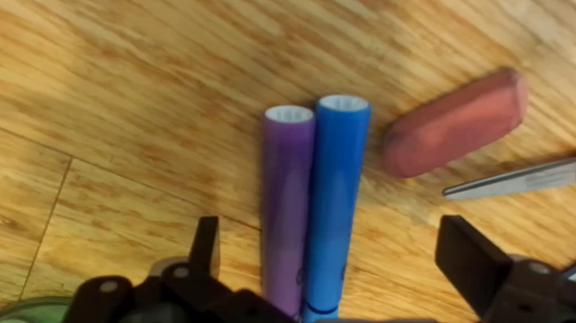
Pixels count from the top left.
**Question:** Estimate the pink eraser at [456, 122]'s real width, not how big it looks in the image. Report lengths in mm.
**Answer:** 22mm

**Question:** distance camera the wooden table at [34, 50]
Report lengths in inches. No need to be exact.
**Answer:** 5in

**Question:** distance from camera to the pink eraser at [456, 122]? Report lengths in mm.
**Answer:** 139mm

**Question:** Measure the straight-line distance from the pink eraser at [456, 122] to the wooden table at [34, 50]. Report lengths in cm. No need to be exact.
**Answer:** 14cm

